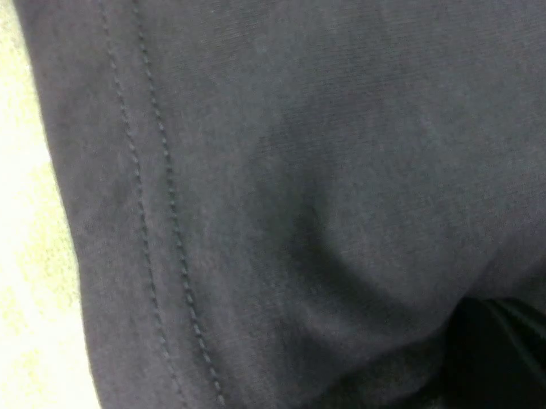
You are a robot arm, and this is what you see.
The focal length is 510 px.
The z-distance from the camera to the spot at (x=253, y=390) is 9.7 cm.
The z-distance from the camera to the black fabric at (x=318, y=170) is 9.9 cm.
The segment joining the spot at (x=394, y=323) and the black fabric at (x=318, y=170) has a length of 3.4 cm.
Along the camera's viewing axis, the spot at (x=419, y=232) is 9.7 cm out.
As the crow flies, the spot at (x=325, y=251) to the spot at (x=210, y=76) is 4.1 cm.
